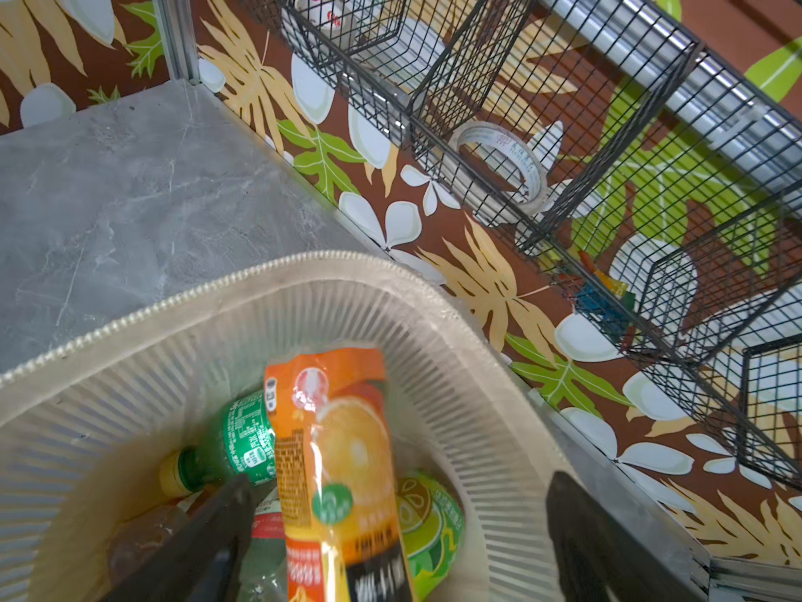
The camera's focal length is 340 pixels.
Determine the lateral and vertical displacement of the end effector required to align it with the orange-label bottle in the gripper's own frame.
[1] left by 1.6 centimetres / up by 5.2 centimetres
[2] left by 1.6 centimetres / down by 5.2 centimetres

[2] left by 1.6 centimetres / down by 5.2 centimetres

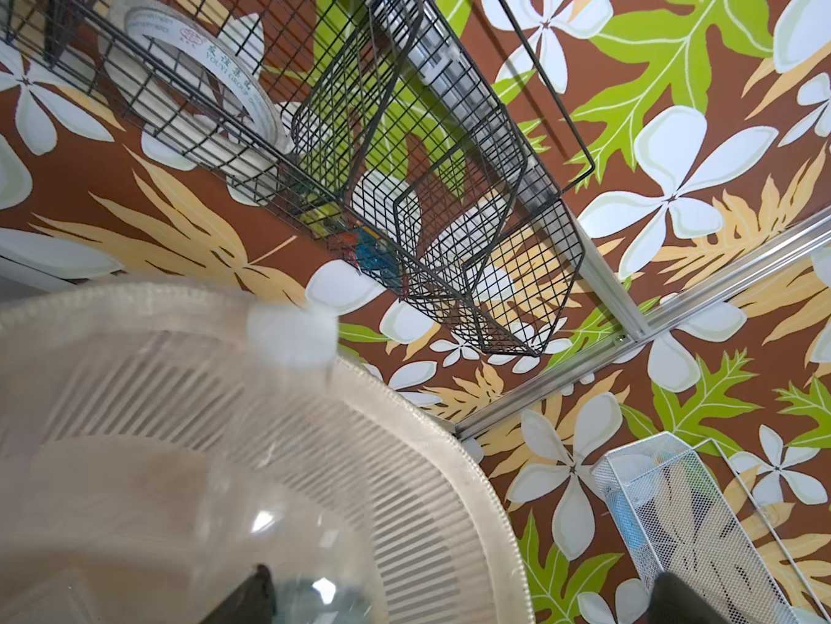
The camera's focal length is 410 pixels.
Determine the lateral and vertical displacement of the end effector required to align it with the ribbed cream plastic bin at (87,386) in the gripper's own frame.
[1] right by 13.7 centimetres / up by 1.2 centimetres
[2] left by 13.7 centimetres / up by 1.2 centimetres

[2] left by 13.7 centimetres / up by 1.2 centimetres

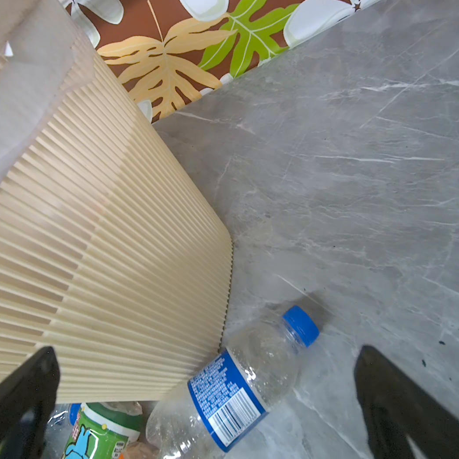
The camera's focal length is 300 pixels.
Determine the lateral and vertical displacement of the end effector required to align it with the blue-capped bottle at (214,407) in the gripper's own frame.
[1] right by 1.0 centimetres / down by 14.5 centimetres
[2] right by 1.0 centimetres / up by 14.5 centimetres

[1] right by 1.0 centimetres / down by 14.5 centimetres

